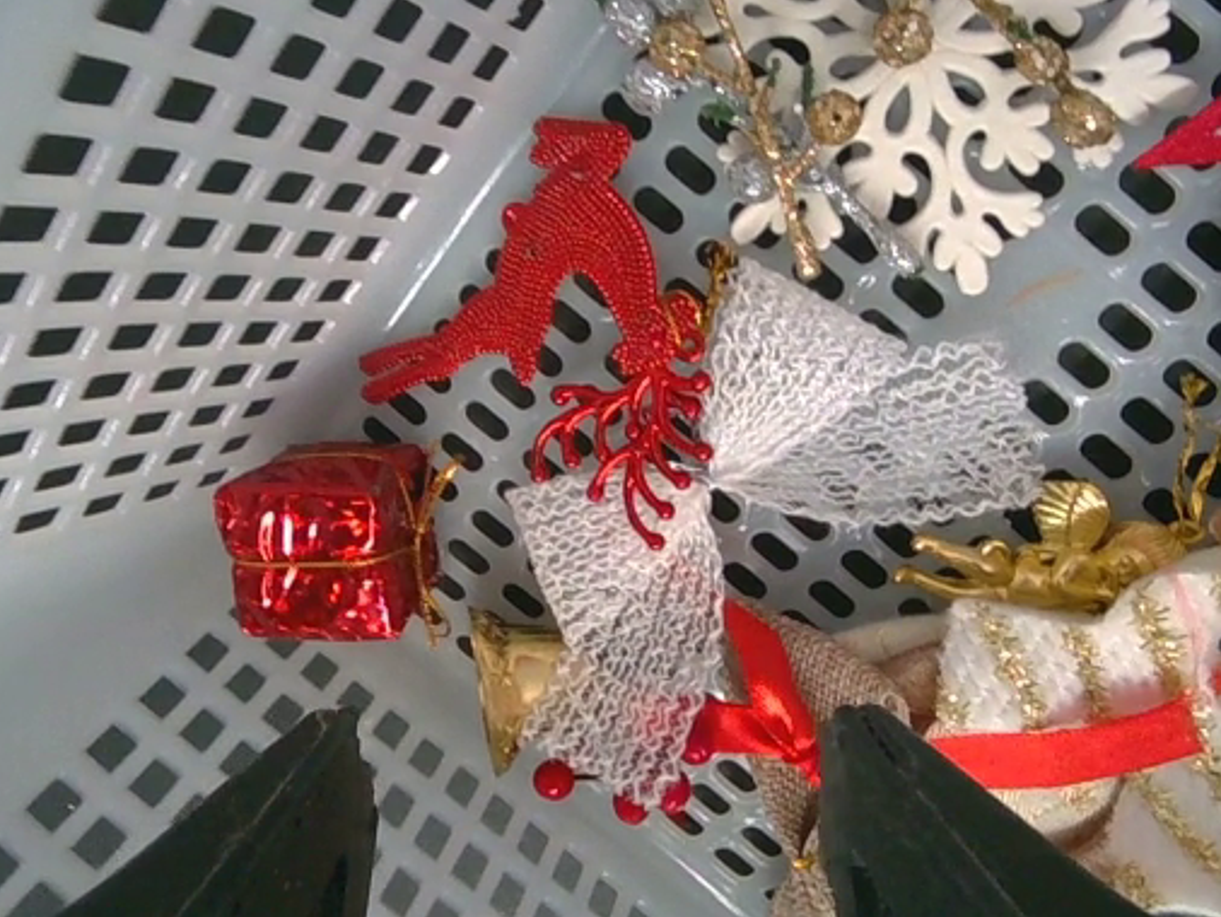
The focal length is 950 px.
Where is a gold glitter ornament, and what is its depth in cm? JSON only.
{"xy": [1079, 117], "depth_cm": 14.0}
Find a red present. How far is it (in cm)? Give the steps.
Location: (324, 527)
Edges: (326, 637), (335, 444)
Size in pixels = √((335 − 326)² + (637 − 444)²) = 193 px
Real size ≈ 3.8 cm
Distance from the camera = focal length × real size / size in pixels = 950 × 3.8 / 193 = 18.7 cm
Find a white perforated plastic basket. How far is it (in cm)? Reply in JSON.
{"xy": [174, 121], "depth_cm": 12.1}
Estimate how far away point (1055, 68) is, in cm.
14.4
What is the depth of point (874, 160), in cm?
16.4
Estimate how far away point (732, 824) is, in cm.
21.9
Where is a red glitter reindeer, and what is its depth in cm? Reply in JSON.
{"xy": [575, 230], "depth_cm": 17.7}
